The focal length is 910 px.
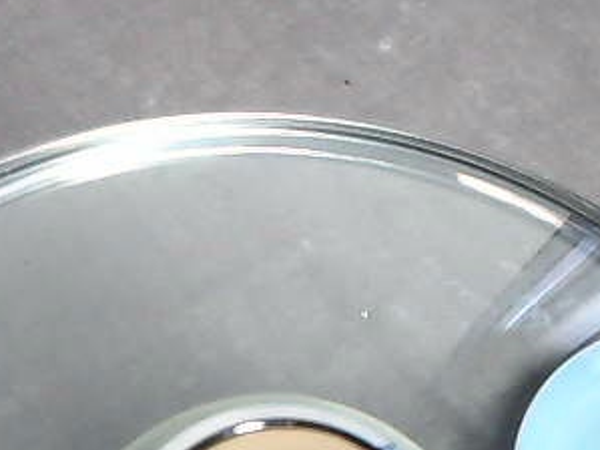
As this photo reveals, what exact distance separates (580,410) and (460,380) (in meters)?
0.059

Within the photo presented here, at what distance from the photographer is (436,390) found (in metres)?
0.455

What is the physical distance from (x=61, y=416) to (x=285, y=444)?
0.356 metres

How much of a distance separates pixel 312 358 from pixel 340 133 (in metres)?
0.286

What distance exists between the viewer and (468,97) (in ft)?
1.900

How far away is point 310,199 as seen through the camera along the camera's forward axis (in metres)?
0.520

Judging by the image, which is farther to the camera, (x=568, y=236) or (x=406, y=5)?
(x=406, y=5)

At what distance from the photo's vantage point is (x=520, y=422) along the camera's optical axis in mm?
439

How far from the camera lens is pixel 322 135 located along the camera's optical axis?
0.188 meters

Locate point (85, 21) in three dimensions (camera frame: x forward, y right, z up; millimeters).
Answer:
(612, -140, 132)

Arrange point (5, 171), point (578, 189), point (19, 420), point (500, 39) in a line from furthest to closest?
point (500, 39) → point (578, 189) → point (19, 420) → point (5, 171)

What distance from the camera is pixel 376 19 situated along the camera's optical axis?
61.8cm

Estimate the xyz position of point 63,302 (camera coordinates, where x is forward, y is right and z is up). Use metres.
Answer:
(0.472, -0.124, -0.040)

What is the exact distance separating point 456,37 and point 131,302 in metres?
0.283

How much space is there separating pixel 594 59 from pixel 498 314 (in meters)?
0.209

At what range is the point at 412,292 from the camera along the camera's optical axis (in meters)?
0.486

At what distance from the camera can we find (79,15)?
61.5 centimetres

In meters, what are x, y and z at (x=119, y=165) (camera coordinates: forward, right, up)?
(0.190, -0.037, 0.012)

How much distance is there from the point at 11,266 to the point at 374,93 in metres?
0.244

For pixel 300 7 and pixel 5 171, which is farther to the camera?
pixel 300 7

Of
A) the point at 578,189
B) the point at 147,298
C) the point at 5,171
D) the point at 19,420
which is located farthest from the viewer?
the point at 578,189

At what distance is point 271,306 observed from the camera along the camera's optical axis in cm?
47.7

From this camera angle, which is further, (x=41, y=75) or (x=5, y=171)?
(x=41, y=75)
